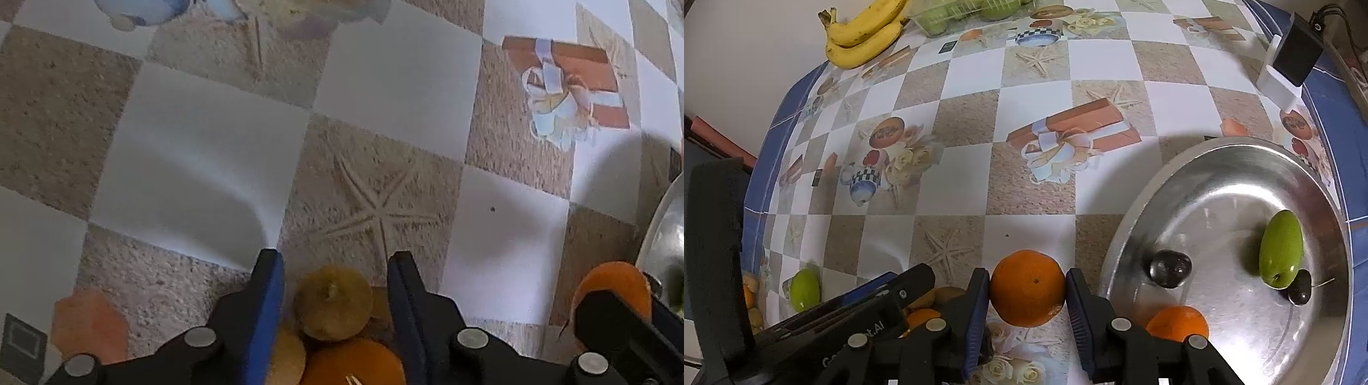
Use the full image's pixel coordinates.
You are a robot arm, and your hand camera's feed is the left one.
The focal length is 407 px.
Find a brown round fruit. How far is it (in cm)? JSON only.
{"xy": [333, 302], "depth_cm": 12.0}
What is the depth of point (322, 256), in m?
0.14
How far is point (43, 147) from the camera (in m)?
0.12
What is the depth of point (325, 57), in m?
0.16
